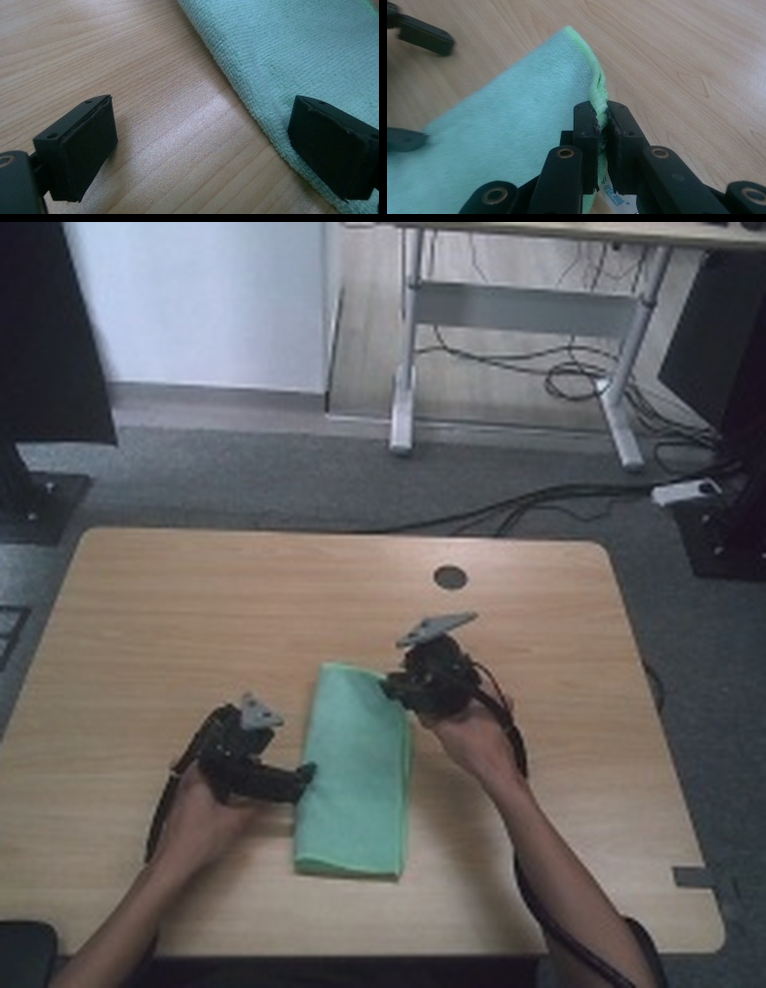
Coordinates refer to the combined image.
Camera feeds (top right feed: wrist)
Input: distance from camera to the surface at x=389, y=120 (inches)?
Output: Approx. 6.9 inches.
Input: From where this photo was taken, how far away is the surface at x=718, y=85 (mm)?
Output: Approx. 175 millimetres.
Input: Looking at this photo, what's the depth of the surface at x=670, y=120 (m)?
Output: Approx. 0.163 metres.
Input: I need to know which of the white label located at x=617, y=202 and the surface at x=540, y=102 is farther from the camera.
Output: The surface at x=540, y=102.
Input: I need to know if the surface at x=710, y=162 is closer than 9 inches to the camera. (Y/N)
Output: Y.
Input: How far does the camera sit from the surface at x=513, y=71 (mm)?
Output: Approx. 192 millimetres.
